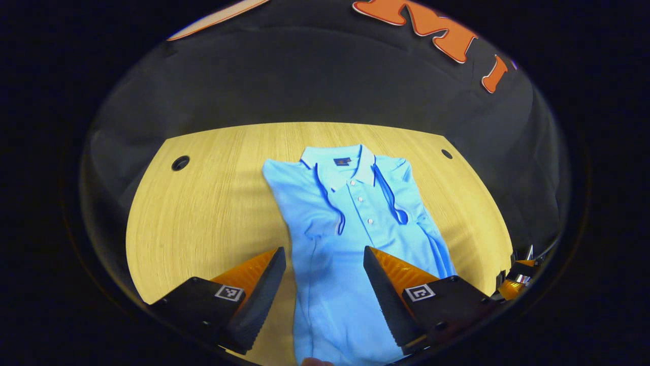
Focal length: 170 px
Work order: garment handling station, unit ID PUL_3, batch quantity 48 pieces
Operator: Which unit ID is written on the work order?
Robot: PUL_3
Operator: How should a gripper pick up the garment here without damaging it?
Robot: Pinch a fold of the fabric gently and lift slowly, keeping clear of the buttons so nothing snags.
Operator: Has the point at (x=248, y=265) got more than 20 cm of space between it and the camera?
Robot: No
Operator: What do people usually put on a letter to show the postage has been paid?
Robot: A stamp
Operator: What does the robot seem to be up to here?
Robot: It seems to be getting ready to handle or fold a shirt laid out on a table.
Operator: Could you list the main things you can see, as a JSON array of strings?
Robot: ["light blue polo shirt", "wooden table", "two black and orange gripper jaws", "dark backdrop", "large orange letters"]
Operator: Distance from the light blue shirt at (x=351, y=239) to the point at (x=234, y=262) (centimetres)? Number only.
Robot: 18.6
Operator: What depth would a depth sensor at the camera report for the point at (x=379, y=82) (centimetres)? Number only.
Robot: 31.0
